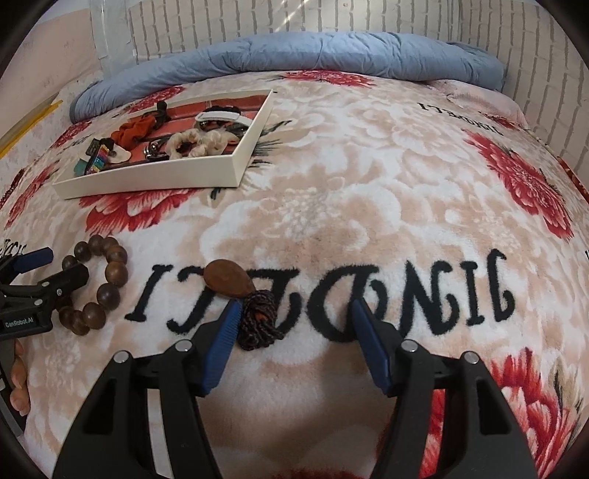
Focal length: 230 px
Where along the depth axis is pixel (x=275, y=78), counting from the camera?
I'd say 20.4 in.
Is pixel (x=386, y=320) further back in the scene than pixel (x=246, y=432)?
Yes
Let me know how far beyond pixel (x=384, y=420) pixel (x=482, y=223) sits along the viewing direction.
Pixel (x=482, y=223) is farther by 3.2 in.
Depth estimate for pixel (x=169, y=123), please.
Maybe 12.9 in.
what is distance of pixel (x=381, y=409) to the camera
Somewhere near 3.2 in.
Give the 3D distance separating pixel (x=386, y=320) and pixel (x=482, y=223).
5.7 in
